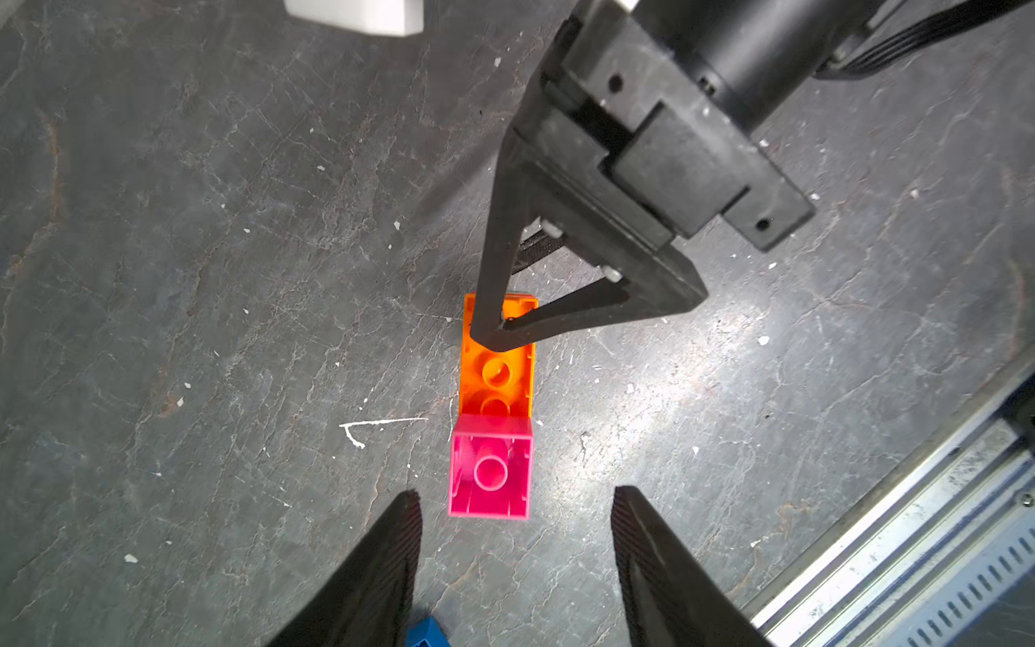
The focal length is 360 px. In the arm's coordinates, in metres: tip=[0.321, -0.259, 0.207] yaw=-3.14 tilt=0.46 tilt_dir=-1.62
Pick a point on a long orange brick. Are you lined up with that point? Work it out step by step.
Long orange brick: at (496, 370)
Where the gripper would land: (514, 447)
Error right in the picture ≈ -0.007 m
Error up in the picture ≈ 0.026 m
Picture right, in the arm's axes = (cos(yaw), sin(yaw)) = (cos(-3.14), sin(-3.14)) = (-1.000, -0.002)
Picture up, in the arm's axes = (-sin(yaw), cos(yaw)) = (0.002, -1.000)
Move = error right × picture right + error up × picture up = -0.007 × (-1.000, -0.002) + 0.026 × (0.002, -1.000) = (0.007, -0.026) m
Goal = tip + move = (0.321, -0.259) + (0.007, -0.026) = (0.328, -0.285) m
Distance to move = √(0.007² + (-0.026)²) = 0.027 m
Lined up (within 0.02 m)? 0.027 ≥ 0.02, so no
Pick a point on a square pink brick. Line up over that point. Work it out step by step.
Square pink brick: at (489, 470)
Where the gripper would land: (514, 447)
Error right in the picture ≈ -0.010 m
Error up in the picture ≈ -0.008 m
Picture right, in the arm's axes = (cos(yaw), sin(yaw)) = (cos(-3.14), sin(-3.14)) = (-1.000, -0.002)
Picture up, in the arm's axes = (-sin(yaw), cos(yaw)) = (0.002, -1.000)
Move = error right × picture right + error up × picture up = -0.010 × (-1.000, -0.002) + (-0.008) × (0.002, -1.000) = (0.010, 0.008) m
Goal = tip + move = (0.321, -0.259) + (0.010, 0.008) = (0.331, -0.251) m
Distance to move = √(0.010² + 0.008²) = 0.013 m
Lined up to begin with (within 0.02 m)? 0.013 < 0.02, so yes
